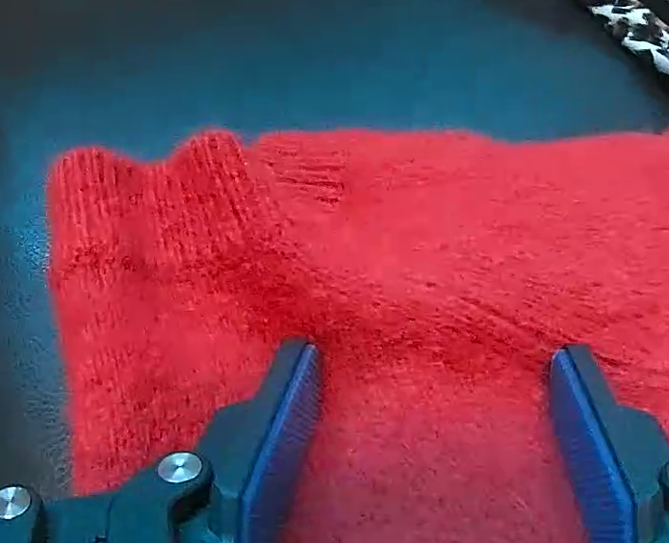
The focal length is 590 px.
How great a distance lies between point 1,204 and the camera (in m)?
0.18

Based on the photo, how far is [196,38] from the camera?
8.52 inches

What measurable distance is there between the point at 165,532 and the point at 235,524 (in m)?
0.01

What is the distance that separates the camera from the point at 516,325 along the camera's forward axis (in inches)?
5.21

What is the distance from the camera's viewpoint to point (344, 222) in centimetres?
15.0

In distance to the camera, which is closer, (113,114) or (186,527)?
(186,527)

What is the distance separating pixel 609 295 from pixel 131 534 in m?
0.12

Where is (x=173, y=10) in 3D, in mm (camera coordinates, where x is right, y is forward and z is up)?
(-71, 225, 105)

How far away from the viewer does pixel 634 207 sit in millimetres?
147

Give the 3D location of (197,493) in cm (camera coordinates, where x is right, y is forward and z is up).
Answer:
(-2.1, 8.3, -3.3)

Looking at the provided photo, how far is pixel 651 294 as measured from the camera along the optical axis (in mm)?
134

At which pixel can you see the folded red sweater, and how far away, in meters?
(541, 278), 0.138 meters

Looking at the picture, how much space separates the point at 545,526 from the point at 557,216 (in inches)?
3.14

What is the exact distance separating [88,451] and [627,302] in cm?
12.9

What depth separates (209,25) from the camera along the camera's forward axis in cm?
22.0

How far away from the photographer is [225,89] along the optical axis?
204mm

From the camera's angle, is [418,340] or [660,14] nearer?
[418,340]

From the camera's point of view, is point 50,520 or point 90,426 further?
point 90,426
